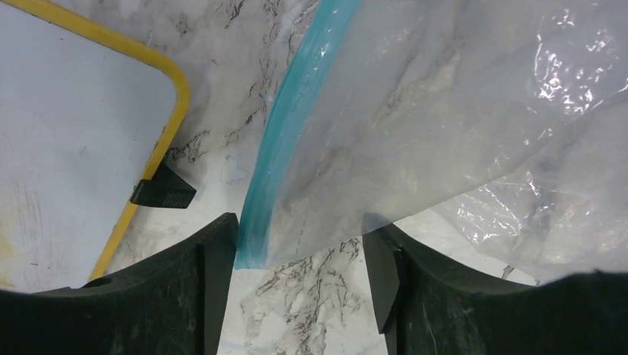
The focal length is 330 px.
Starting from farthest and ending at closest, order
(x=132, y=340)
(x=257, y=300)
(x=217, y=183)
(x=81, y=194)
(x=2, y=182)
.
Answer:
(x=257, y=300) > (x=217, y=183) > (x=81, y=194) > (x=2, y=182) > (x=132, y=340)

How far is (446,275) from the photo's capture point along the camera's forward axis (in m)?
0.077

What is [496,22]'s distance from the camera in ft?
0.531

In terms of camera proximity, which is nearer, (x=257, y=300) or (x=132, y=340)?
(x=132, y=340)

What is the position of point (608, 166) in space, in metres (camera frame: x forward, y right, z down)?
(0.182, 0.168, -0.006)

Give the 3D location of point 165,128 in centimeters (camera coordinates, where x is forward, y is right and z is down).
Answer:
(15.3, -7.0, -2.3)

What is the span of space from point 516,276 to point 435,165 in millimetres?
96

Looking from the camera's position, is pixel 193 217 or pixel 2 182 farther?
pixel 193 217

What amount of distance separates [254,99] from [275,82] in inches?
0.57

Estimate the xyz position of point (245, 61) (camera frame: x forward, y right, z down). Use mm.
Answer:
(171, -36, -61)

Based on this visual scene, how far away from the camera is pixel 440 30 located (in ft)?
0.538

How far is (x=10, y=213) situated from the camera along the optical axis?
0.450 ft

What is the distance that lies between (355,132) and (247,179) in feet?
0.224

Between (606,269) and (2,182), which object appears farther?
(606,269)

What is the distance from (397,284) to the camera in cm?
9.5

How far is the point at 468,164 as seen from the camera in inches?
7.26

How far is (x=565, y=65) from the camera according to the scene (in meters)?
0.167

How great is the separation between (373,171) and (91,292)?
15.0cm

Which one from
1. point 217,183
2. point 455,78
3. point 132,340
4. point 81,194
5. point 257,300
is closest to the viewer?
point 132,340

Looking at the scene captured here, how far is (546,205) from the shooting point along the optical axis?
19.0 cm

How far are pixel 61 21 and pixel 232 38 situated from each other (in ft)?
0.246

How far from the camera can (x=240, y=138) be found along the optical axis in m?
0.184

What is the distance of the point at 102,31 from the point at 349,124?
11.7cm
